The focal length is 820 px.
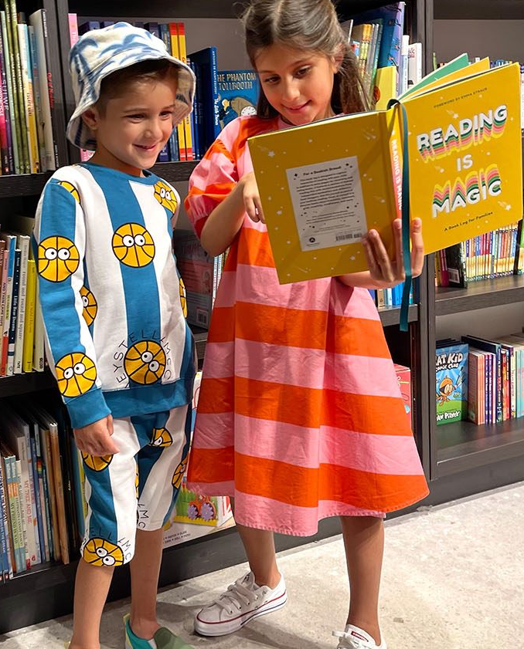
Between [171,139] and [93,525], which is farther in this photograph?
[171,139]

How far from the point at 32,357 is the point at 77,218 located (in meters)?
0.41

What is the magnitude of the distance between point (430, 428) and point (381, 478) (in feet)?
2.57

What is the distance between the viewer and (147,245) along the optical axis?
57.3 inches

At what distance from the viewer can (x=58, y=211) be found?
1.36m

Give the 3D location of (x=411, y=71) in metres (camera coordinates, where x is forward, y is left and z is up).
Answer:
(2.02, -0.37, 0.62)

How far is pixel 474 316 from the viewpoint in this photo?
8.79 ft

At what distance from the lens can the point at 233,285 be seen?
5.00 feet

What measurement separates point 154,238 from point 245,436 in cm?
39

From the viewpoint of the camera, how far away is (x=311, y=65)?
1.35 metres

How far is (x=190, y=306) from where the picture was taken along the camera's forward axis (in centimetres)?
191

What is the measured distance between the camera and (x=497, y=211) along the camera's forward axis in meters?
1.35

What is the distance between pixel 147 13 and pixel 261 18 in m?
0.69

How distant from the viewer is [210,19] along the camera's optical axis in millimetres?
2066

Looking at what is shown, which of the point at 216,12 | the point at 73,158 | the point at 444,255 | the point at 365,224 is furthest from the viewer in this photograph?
the point at 444,255

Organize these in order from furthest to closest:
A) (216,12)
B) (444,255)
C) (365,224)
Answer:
(444,255)
(216,12)
(365,224)

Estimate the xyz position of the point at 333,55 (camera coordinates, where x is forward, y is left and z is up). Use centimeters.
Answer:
(138, -12, 45)

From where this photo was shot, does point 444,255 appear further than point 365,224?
Yes

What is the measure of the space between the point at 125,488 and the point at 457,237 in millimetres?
715

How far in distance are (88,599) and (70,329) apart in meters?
0.51

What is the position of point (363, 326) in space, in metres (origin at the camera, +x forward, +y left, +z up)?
(1.48, -0.18, 0.00)

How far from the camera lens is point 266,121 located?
4.95 ft
